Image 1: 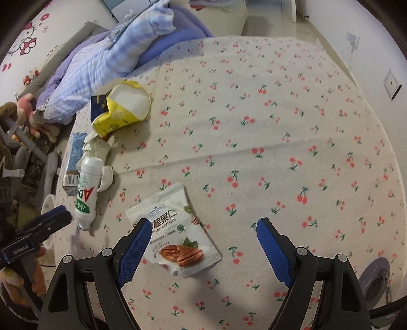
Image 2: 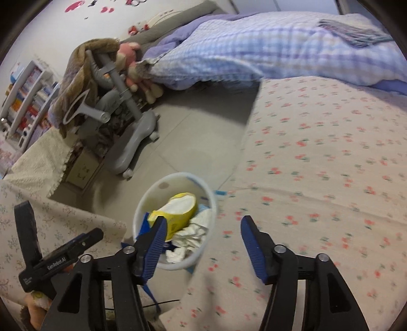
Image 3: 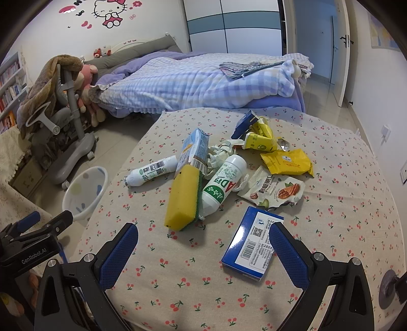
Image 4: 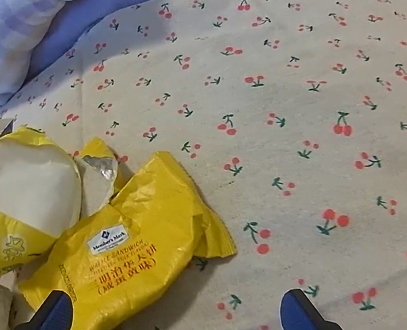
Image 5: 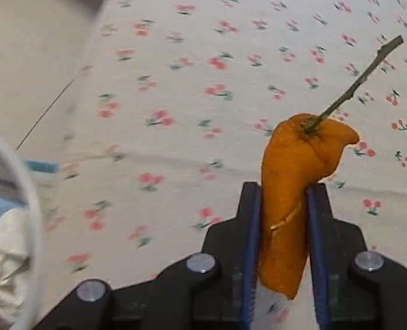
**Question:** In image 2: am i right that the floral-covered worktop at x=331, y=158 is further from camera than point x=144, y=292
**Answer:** No.

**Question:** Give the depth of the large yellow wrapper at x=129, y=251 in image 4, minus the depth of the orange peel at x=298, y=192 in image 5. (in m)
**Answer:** 0.039 m.

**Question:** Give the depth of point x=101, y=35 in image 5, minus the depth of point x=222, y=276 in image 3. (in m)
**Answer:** 0.097 m.

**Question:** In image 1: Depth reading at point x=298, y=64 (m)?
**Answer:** 0.191 m.

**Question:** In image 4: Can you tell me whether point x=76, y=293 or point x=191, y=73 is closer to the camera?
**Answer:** Point x=76, y=293.

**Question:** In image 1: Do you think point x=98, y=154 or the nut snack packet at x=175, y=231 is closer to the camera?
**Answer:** The nut snack packet at x=175, y=231.

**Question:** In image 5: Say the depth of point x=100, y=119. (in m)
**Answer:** 0.244 m.

